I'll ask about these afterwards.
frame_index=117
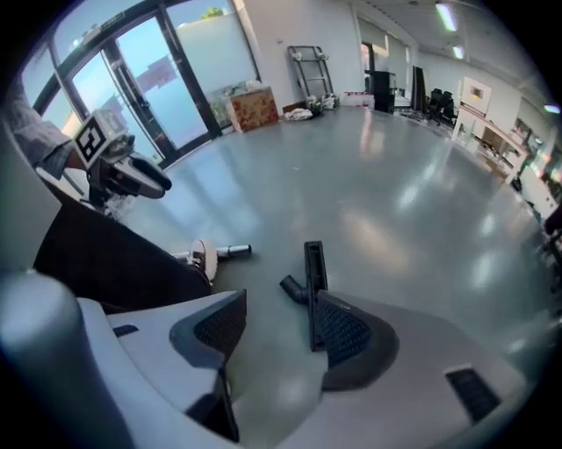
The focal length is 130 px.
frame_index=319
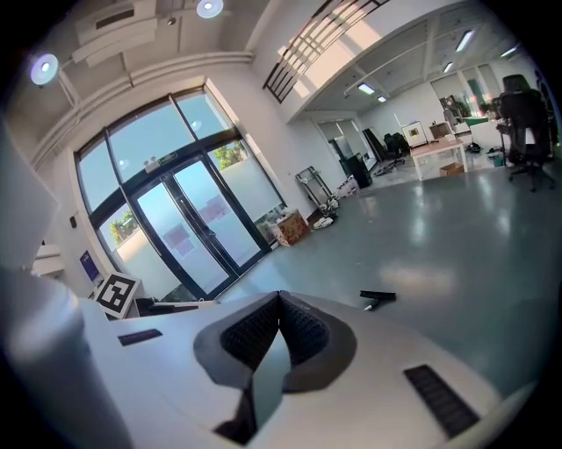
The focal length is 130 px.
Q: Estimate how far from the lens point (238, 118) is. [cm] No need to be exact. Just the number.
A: 210
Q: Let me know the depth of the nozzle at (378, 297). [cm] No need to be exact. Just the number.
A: 73
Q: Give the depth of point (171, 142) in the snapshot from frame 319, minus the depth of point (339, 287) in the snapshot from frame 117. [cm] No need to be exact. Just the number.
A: 145
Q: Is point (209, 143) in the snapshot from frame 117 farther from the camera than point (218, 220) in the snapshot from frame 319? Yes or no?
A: no
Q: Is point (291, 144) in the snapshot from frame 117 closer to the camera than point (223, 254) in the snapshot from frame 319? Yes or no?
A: yes
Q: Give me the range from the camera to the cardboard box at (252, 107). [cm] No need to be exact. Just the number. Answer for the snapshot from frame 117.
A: 130
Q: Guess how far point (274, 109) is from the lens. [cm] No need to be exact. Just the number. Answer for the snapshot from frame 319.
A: 247
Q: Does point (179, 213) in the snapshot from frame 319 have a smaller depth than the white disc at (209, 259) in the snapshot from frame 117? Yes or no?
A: no
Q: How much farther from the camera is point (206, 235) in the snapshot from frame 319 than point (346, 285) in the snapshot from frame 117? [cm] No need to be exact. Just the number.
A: 179
